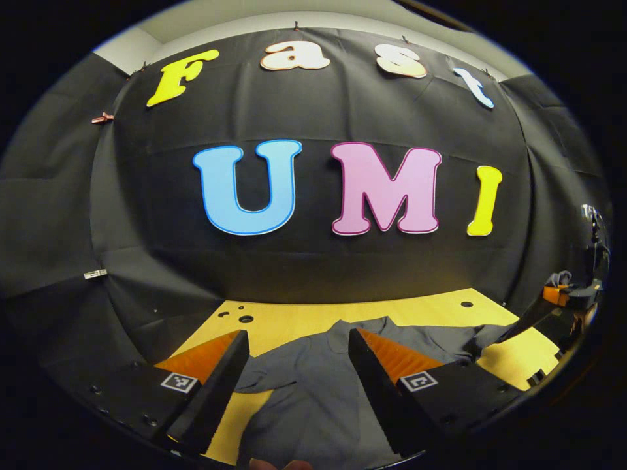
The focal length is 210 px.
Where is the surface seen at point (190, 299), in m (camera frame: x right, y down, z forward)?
(-0.492, 0.297, 0.700)

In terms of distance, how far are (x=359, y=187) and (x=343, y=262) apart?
0.913 feet

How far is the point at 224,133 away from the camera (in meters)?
0.541

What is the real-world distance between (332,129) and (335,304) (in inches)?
26.77

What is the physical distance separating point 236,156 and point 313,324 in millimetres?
641

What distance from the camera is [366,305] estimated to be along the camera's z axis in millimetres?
728

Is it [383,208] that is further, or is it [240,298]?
[240,298]

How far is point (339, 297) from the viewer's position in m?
0.740

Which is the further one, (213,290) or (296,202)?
(213,290)

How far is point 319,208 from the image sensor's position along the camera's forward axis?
2.027 ft

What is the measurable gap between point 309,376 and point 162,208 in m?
0.737

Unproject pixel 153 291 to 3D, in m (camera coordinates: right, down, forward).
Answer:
(-0.619, 0.249, 0.614)

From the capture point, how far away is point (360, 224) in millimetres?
625

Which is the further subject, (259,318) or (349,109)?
(259,318)

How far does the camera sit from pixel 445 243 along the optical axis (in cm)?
64.4

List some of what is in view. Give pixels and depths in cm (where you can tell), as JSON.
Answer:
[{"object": "grey button-up shirt", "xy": [305, 398], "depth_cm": 29.4}, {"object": "wooden table", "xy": [285, 320], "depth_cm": 63.3}, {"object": "sleeve", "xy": [488, 334]}]

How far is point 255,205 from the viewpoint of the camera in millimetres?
606

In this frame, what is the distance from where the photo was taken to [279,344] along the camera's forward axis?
510 millimetres
